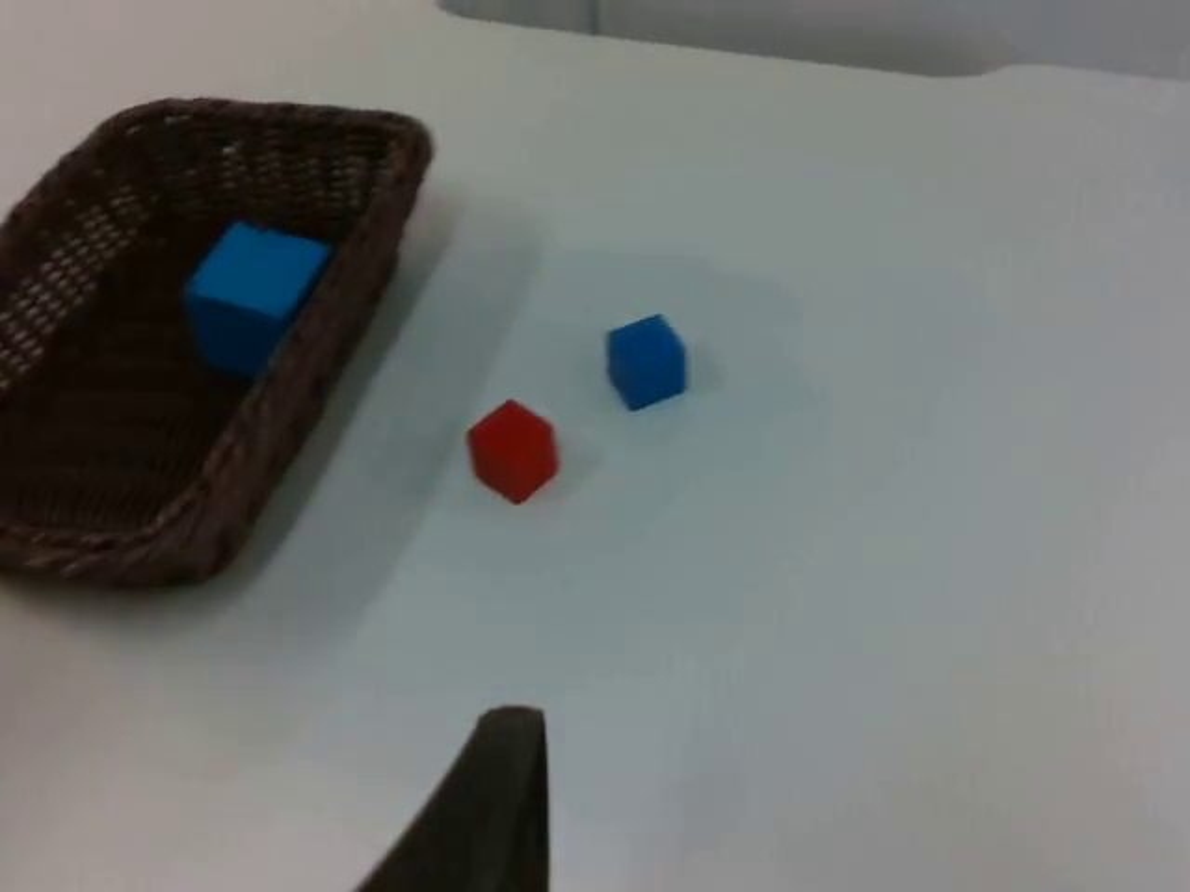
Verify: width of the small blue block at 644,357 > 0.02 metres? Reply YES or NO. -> YES.
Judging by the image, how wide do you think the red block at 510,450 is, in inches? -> 1.6 inches.
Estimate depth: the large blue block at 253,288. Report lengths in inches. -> 20.2 inches.
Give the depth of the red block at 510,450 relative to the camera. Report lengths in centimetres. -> 48.8 centimetres.
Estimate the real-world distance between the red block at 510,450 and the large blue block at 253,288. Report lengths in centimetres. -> 14.0 centimetres.
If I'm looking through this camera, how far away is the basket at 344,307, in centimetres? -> 51.9 centimetres.
